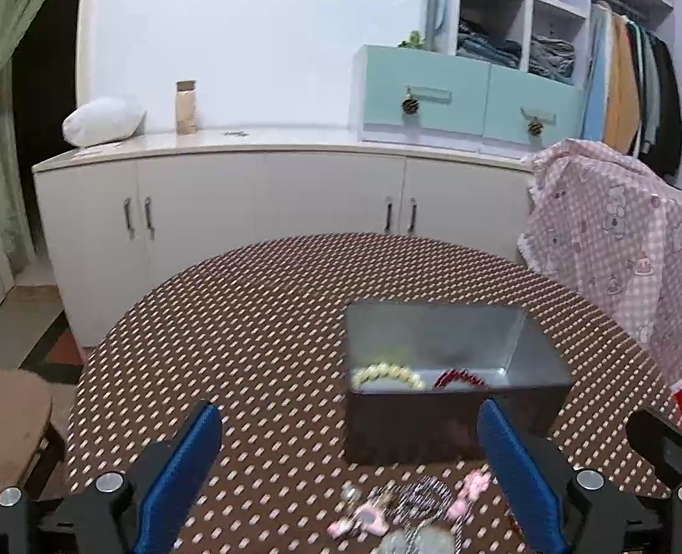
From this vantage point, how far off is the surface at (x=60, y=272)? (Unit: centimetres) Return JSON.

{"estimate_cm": 105.6}

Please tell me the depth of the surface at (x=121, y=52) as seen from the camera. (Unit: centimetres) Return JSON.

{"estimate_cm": 115.8}

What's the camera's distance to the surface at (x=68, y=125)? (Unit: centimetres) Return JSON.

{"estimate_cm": 105.0}

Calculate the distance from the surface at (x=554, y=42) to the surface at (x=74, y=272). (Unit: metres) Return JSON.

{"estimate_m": 1.761}

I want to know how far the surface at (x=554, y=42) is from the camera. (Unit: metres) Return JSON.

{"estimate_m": 0.975}

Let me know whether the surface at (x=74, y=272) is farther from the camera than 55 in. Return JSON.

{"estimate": false}

